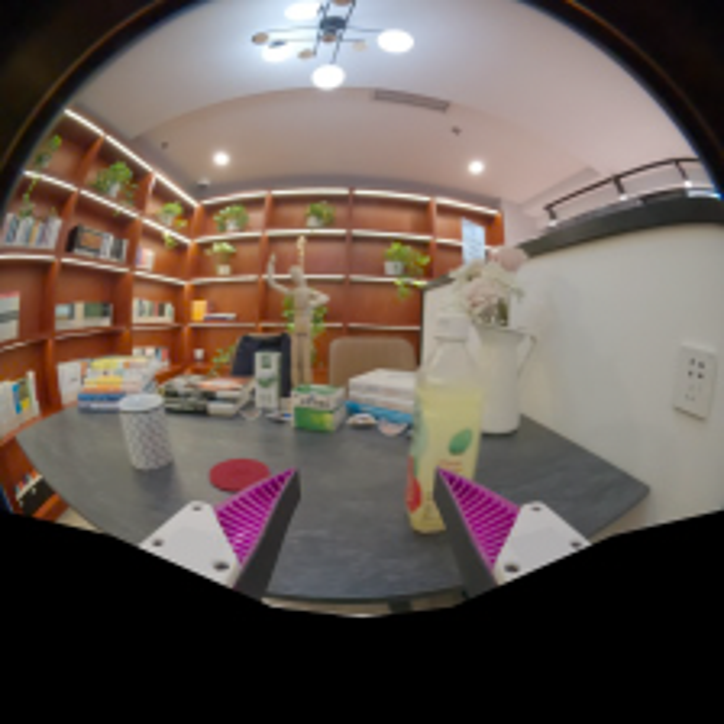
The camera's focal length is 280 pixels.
closer: the grey table located at [340, 518] or the spot at [153, 250]:
The grey table located at [340, 518].
the white cup located at [147, 431] distance from the round red coaster located at [244, 476]:
0.5 feet.
direct distance the grey table located at [340, 518]–the spot at [311, 156]:
8.5 feet.
camera depth of the white cup located at [147, 431]:
0.9 feet.
nearest to cam (the spot at [357, 441]|the round red coaster located at [244, 476]):
The round red coaster located at [244, 476].
